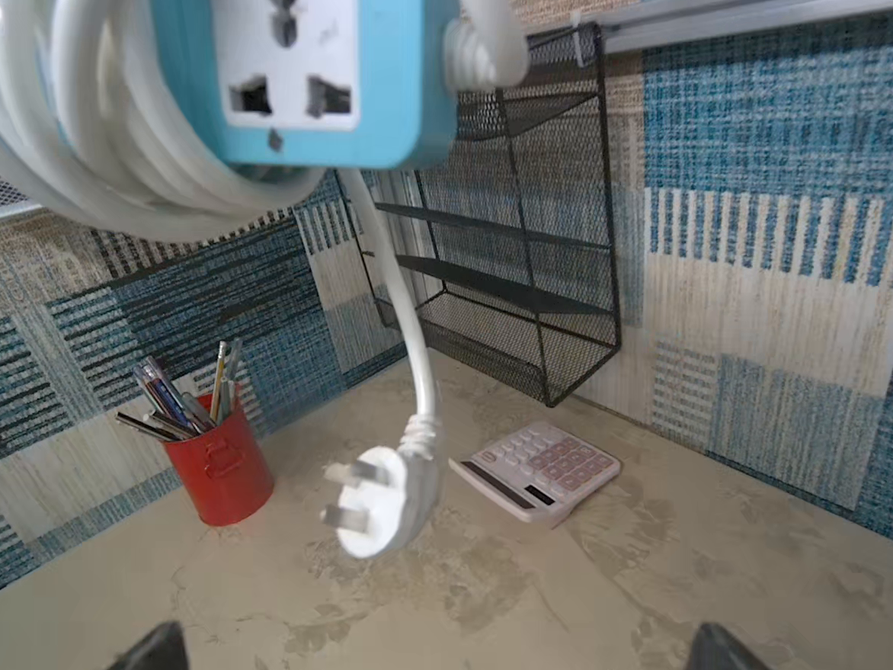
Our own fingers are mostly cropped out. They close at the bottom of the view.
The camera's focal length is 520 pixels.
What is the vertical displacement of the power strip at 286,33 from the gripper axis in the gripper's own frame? Approximately 9.8cm up.
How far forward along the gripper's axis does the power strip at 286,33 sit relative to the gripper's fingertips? Something like 6.8cm.
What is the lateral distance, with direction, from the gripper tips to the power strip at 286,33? Close to 3.5cm to the left.
